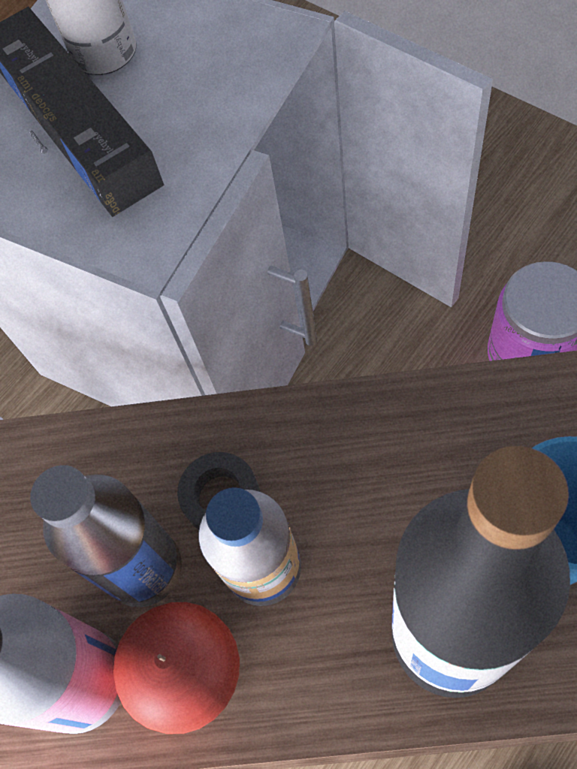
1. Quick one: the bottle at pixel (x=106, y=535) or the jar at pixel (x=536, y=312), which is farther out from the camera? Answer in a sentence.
The jar is farther.
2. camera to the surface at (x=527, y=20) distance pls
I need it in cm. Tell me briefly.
Roughly 221.5 cm from the viewpoint.
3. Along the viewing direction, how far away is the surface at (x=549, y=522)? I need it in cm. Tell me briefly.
Roughly 26.2 cm from the viewpoint.
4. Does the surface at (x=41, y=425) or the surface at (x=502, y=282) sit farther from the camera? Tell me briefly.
Farther: the surface at (x=502, y=282)
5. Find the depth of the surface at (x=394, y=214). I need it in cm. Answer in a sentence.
It's about 82.0 cm away.
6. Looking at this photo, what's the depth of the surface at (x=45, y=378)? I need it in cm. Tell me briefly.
Depth: 90.9 cm.
